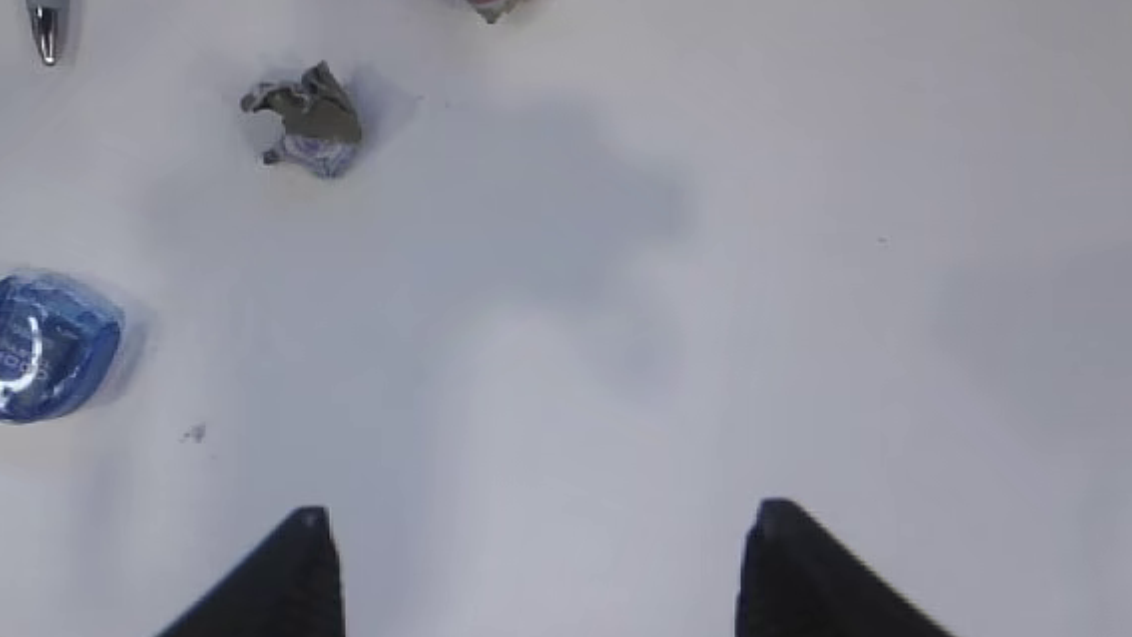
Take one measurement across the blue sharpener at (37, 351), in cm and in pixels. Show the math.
True size: about 4.8 cm
Opposite edges: (2, 423), (74, 280)
Apparent size = sqrt((74 - 2)^2 + (423 - 280)^2) = 160 px
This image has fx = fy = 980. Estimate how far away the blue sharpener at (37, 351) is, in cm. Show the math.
Distance = focal length * true size / apparent size = 980 * 4.8 / 160 = 29.4 cm
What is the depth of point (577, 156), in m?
0.315
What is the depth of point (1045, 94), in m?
0.323
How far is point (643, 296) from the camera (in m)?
0.315
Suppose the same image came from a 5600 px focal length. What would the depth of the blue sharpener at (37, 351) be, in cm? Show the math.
Distance = focal length * true size / apparent size = 5600 * 4.8 / 160 = 168.0 cm
